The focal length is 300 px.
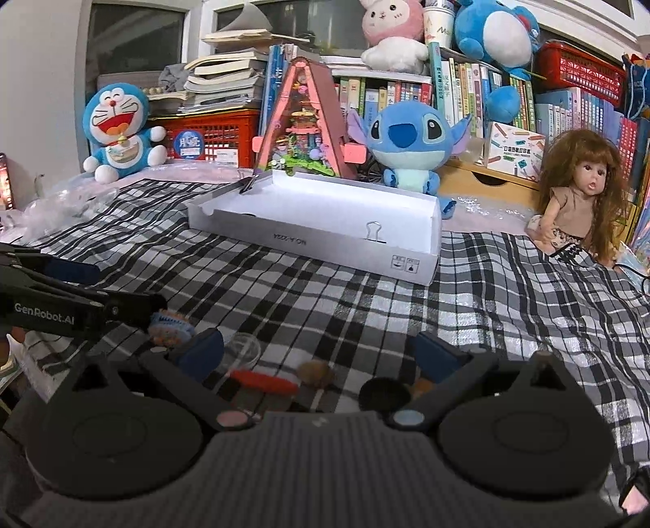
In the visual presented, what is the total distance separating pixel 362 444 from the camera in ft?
0.16

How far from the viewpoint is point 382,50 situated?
0.53 metres

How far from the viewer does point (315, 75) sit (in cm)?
43.9

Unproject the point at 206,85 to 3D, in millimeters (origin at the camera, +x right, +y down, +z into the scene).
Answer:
(-264, -398, 576)

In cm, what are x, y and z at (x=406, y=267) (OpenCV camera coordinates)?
(8.1, 0.8, 28.5)

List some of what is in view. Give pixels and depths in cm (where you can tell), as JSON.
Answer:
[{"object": "red stick", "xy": [264, 380], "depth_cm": 17.2}, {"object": "black disc", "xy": [384, 394], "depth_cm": 17.9}, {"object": "clear cup", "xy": [244, 345]}, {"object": "shallow white box", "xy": [325, 248], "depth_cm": 30.7}]

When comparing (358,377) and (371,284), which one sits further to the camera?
(371,284)

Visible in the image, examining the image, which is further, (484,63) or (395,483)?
(484,63)

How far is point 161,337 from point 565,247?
55.5 cm

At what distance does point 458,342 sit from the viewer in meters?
0.22

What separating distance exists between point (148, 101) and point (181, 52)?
0.34m

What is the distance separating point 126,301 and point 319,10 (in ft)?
3.14

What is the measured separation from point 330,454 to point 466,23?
2.335 ft

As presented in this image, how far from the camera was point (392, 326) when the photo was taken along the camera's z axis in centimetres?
23.5

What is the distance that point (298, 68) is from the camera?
0.44m

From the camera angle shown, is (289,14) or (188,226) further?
(289,14)

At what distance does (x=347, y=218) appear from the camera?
1.371 ft

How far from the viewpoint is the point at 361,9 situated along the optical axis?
664 millimetres
